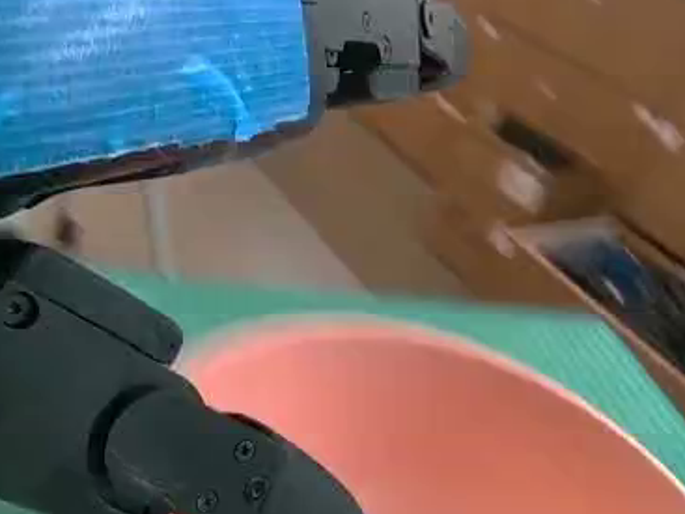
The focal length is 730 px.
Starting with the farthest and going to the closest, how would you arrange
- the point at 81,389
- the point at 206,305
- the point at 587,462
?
the point at 206,305
the point at 587,462
the point at 81,389

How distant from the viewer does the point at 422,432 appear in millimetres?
292

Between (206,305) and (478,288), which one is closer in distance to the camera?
(206,305)

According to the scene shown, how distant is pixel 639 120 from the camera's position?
1.740 meters

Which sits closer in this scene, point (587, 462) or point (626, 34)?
point (587, 462)

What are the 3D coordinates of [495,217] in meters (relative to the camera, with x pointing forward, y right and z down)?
(1.774, 0.366, -0.094)

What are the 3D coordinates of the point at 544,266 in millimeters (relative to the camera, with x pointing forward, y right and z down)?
(1597, 434, 20)

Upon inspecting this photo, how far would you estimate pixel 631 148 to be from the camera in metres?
1.755

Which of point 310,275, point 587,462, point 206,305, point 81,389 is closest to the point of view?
point 81,389

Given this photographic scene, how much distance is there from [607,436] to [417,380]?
7.3 cm

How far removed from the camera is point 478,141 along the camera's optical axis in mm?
2021

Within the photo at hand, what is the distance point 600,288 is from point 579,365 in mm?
1178

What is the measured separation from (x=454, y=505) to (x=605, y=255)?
152.4 centimetres

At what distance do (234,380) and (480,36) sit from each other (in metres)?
1.950

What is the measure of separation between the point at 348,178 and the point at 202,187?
44.6 cm

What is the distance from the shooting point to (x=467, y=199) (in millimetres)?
1953

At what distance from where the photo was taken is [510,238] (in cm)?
166.0

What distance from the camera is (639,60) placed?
68.10 inches

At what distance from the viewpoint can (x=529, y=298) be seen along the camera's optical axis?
1.635 m

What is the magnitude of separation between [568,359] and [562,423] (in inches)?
7.97

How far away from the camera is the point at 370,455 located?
0.288 m

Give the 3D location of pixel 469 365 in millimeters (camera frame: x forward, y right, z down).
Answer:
(289, 50, 43)

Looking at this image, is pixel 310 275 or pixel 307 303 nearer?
pixel 307 303
